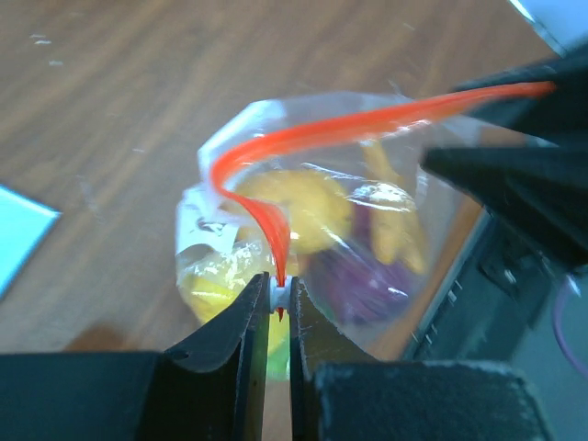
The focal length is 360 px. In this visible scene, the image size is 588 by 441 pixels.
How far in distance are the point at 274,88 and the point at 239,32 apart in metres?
0.07

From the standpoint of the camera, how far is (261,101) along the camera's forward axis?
35.6cm

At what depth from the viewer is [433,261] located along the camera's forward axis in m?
0.41

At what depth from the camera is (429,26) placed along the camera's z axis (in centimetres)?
43.2

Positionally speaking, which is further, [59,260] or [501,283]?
[501,283]

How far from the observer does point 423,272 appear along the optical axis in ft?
1.31

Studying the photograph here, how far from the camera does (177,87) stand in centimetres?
33.5

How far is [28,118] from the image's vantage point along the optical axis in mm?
295

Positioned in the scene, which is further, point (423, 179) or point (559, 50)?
point (559, 50)

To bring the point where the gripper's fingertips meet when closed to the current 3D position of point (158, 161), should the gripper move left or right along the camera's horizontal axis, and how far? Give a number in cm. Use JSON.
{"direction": "left", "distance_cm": 12.0}

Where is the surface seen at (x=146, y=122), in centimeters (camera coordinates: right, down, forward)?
(-14.0, -9.2, 32.4)

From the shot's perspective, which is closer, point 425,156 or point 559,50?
point 425,156

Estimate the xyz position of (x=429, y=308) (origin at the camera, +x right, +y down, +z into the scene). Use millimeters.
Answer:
(145, 95, 400)

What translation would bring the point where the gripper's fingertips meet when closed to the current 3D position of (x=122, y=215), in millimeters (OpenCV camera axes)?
(-147, -31, 164)

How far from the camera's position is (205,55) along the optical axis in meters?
0.34

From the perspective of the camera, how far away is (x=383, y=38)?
0.41m

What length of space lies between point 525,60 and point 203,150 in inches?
17.60

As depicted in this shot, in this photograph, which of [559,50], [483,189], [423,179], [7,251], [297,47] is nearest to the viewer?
[483,189]

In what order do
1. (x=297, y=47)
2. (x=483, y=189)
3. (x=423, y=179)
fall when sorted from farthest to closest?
(x=423, y=179)
(x=297, y=47)
(x=483, y=189)

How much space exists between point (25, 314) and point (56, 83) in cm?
19.5

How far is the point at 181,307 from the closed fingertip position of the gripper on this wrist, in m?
0.20

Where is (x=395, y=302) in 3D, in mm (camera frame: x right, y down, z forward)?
(103, 86, 386)

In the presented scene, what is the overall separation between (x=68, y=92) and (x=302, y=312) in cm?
32.0

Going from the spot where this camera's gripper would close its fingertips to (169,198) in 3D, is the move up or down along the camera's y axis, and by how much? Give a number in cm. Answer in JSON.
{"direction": "up", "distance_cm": 4.7}

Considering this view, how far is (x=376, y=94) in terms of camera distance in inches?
15.77

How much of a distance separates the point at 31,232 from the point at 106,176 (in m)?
0.07

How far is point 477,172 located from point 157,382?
0.510 feet
